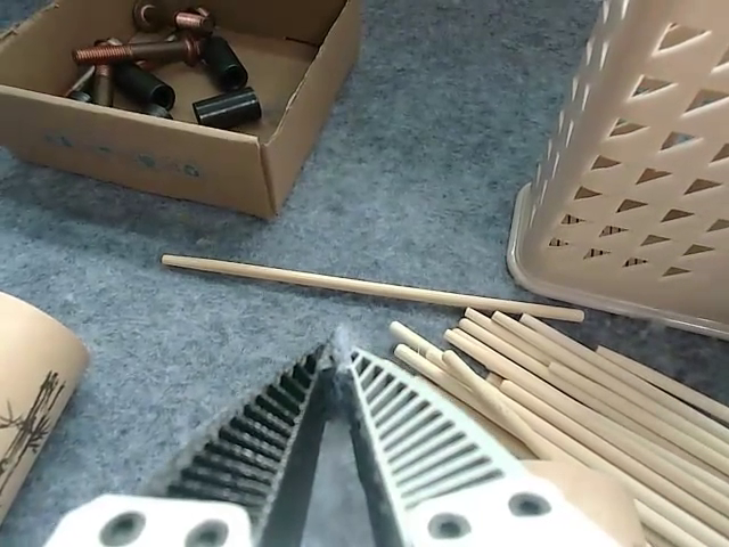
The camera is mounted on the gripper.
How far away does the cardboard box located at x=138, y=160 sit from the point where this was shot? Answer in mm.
250 millimetres

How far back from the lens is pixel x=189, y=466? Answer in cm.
8.7 centimetres

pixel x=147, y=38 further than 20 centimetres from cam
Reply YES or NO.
YES

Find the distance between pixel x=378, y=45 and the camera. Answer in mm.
351 millimetres

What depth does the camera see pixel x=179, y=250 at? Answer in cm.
25.2 centimetres

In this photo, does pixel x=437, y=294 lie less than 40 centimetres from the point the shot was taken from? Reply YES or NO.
YES

